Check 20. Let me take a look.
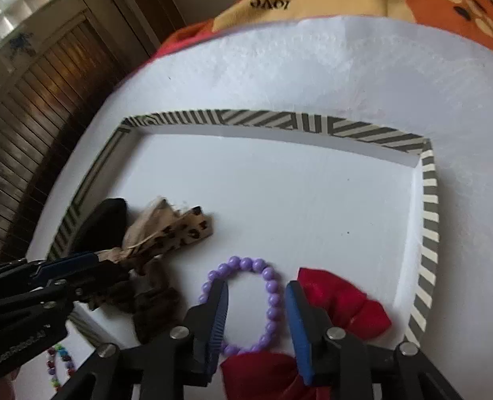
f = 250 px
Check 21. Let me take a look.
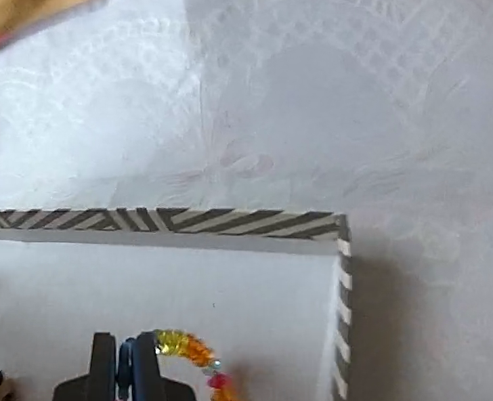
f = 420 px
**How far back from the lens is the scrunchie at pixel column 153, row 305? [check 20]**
~15.3 cm.

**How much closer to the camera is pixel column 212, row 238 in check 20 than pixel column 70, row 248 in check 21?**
2.9 cm.

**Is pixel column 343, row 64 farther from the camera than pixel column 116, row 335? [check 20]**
Yes.

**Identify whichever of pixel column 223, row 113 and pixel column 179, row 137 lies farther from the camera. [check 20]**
Pixel column 179, row 137.

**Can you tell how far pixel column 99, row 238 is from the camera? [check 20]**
~19.4 cm.

